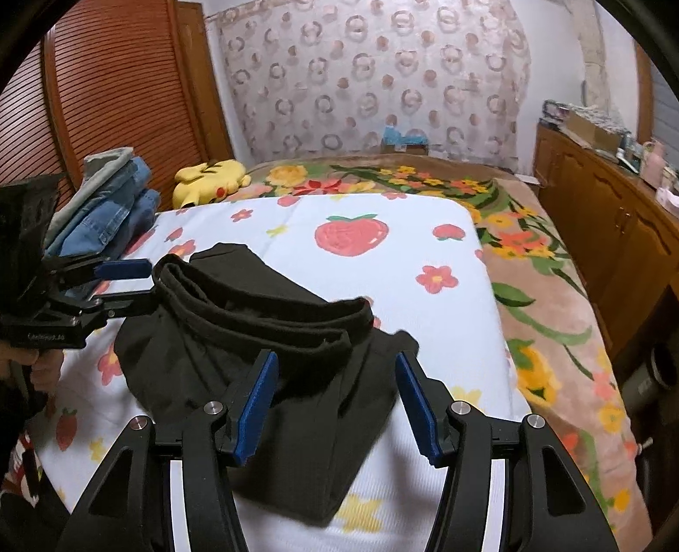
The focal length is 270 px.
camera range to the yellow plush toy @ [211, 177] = 101 cm
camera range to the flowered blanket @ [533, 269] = 57 cm
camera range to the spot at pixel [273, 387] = 10 cm
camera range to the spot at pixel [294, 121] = 183 cm
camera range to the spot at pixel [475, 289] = 20 cm
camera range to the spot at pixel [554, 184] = 126 cm
